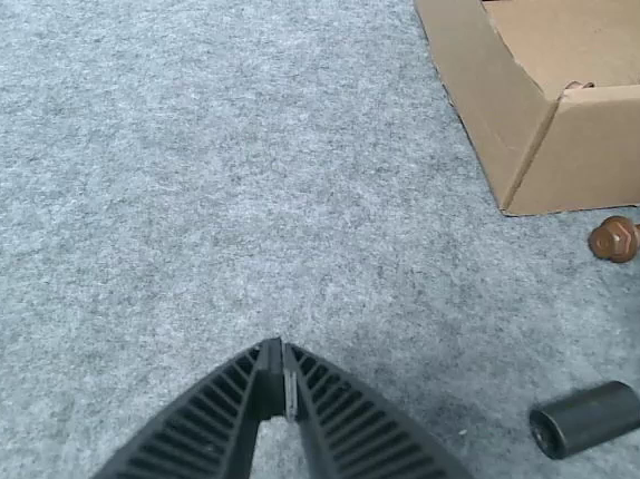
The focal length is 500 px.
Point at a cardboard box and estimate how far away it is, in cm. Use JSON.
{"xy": [539, 111], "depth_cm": 19.8}
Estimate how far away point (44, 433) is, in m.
0.183
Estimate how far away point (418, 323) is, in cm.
20.9
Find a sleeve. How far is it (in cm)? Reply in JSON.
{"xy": [589, 418], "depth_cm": 17.2}
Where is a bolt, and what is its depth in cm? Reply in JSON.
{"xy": [628, 236], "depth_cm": 21.5}
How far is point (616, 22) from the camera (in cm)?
32.8
